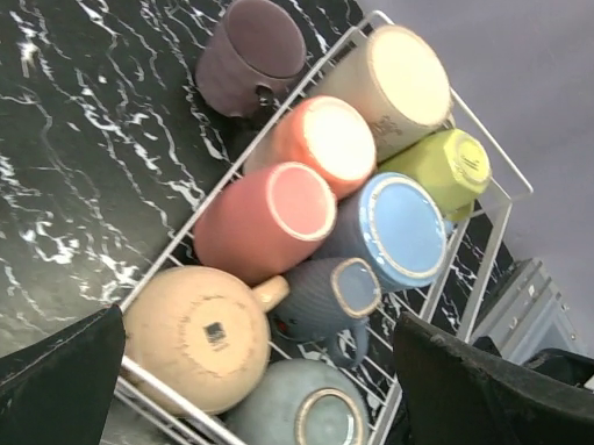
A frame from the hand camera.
Operator: A horizontal scan of the image sees the blue mug @ column 389, row 225 before the tan cup @ column 195, row 322. At which edge, left or right, does the scan finish?
Robot: Left
Operator: In a coordinate system for this image where y increases upward, would the blue mug @ column 389, row 225 get a lower y value than the tan cup @ column 195, row 322?
Robot: No
Operator: With the camera looking straight north, which compass direction, east or west, leads from the tan cup @ column 195, row 322 toward the blue mug @ column 389, row 225?
Robot: East
